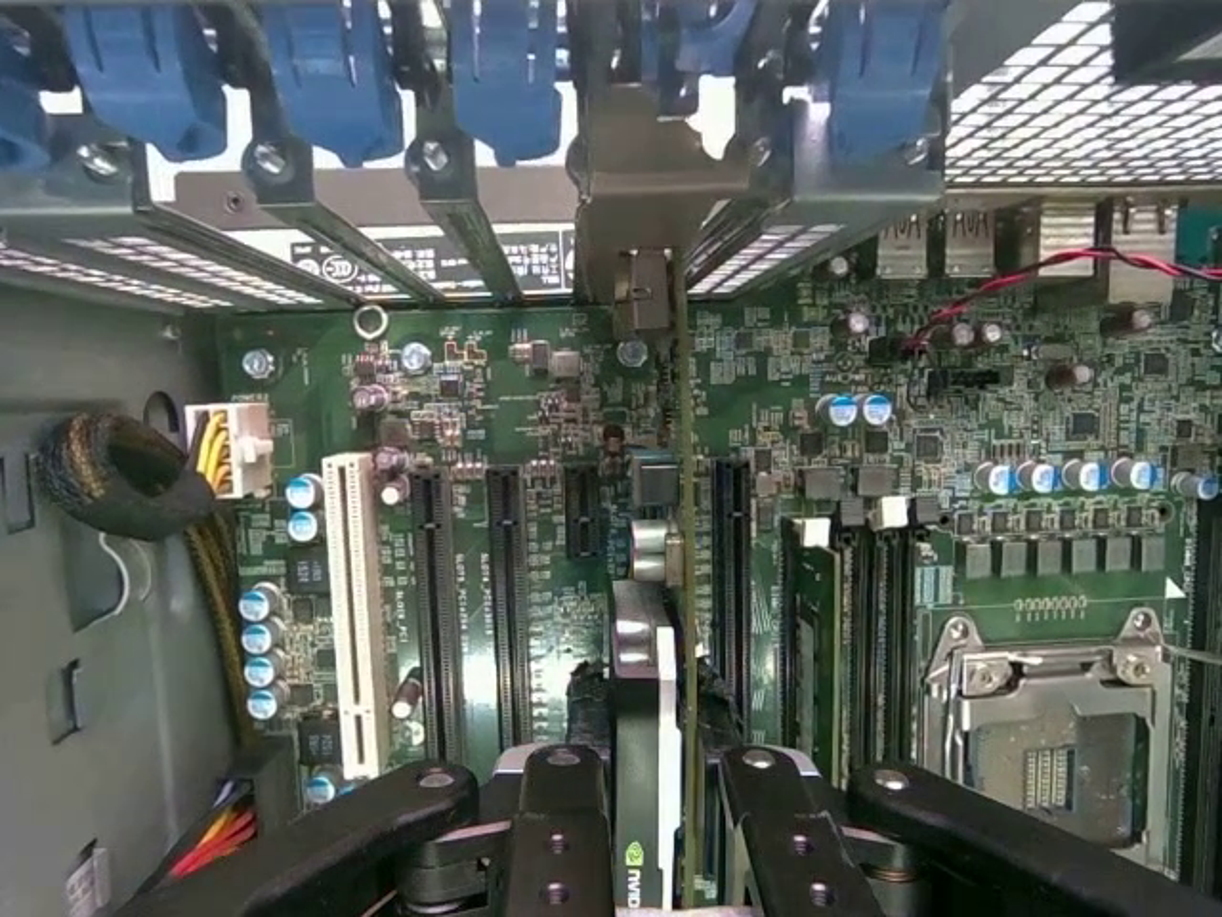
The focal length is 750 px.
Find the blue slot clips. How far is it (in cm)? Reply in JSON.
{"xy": [508, 77], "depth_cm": 8.0}
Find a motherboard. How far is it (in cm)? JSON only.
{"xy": [955, 440], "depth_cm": 21.1}
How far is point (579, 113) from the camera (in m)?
0.093
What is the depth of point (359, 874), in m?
0.087
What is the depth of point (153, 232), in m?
0.103
